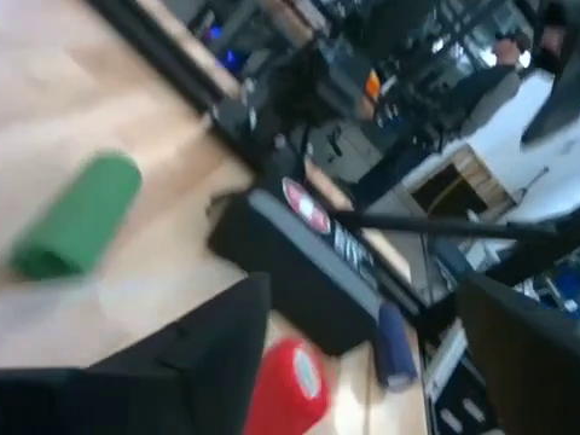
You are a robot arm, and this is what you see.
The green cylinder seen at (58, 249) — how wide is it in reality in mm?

41 millimeters.

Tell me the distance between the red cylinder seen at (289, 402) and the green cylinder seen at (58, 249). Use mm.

145 millimeters.

